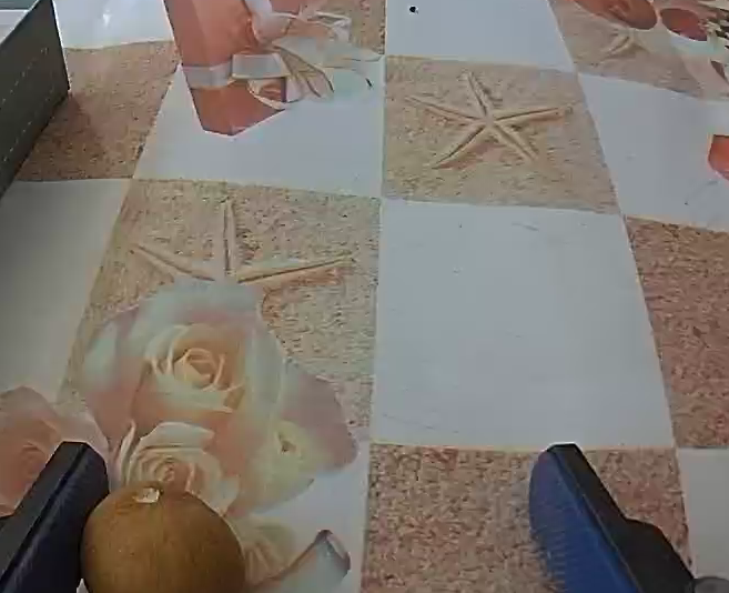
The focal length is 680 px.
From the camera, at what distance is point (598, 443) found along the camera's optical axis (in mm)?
130

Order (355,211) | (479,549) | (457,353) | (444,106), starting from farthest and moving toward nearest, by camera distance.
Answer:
(444,106) → (355,211) → (457,353) → (479,549)

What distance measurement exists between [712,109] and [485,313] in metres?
0.13

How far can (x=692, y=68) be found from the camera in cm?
22.2

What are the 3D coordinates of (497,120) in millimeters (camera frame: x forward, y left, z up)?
(190, -39, 50)

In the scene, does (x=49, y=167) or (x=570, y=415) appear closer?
(x=570, y=415)

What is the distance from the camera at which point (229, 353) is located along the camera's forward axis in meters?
0.14

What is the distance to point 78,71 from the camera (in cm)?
19.6

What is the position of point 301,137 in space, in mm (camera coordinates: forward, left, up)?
(179, 17, 43)

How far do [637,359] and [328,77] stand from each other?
0.12 meters

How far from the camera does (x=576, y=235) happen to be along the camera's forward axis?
6.45 inches

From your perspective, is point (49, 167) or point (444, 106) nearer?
point (49, 167)

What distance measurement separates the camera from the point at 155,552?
0.09m

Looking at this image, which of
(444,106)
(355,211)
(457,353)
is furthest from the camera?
(444,106)

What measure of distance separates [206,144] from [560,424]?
4.44 inches

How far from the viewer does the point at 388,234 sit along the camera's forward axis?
160 millimetres

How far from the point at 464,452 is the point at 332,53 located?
13.5 cm

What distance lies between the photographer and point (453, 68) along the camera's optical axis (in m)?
0.20

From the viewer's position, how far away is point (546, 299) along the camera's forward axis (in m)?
0.15

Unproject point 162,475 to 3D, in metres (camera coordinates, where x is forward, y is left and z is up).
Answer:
(0.120, 0.037, -0.033)

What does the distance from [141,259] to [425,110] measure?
9.1 cm

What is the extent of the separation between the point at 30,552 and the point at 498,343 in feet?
0.33

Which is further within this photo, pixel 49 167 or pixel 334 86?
pixel 334 86
